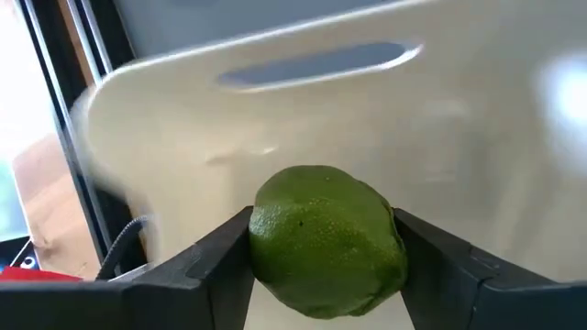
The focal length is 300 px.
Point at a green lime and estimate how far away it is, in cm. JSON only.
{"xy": [326, 240], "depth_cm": 7.5}
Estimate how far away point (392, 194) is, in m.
0.143
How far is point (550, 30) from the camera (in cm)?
12.0
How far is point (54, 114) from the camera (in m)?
0.224
